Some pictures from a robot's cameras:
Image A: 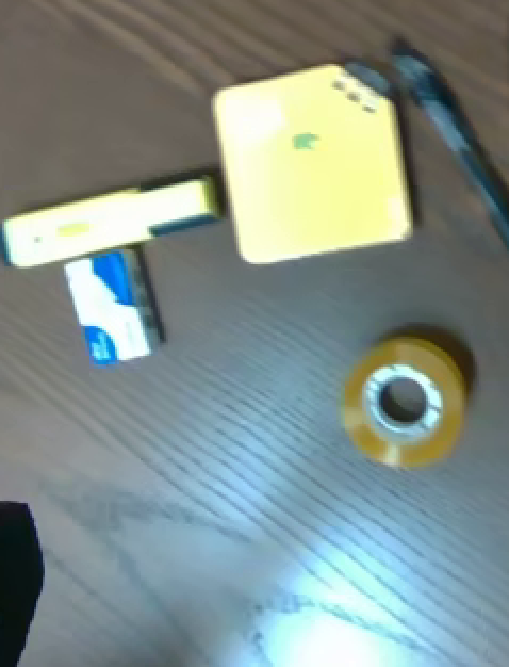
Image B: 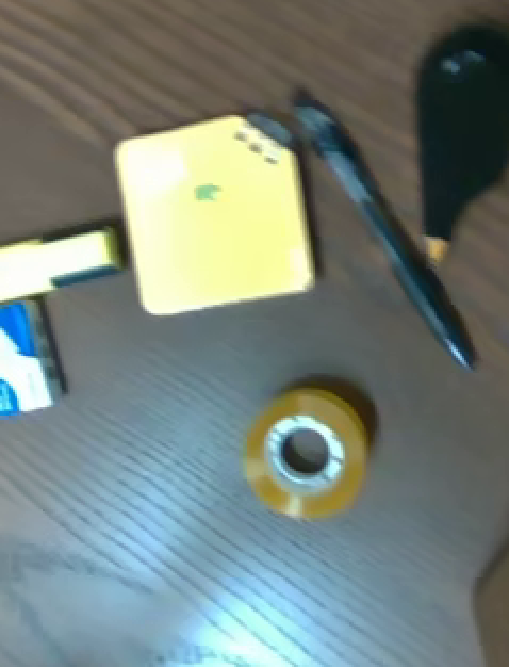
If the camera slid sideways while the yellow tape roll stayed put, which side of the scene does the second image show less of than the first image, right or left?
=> left
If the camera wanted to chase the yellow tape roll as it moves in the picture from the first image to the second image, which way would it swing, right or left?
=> left
